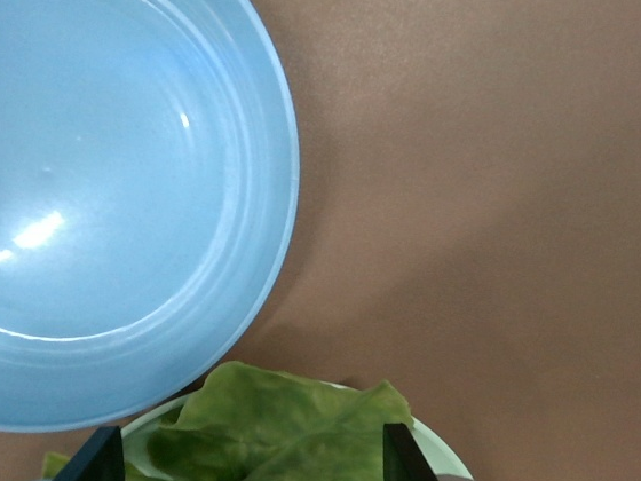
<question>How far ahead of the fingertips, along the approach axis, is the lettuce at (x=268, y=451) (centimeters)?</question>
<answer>1.5</answer>
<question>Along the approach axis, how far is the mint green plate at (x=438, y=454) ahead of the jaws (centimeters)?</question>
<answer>1.5</answer>
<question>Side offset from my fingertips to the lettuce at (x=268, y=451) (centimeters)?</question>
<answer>right: 0.5</answer>
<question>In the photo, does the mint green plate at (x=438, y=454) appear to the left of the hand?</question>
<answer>nope</answer>
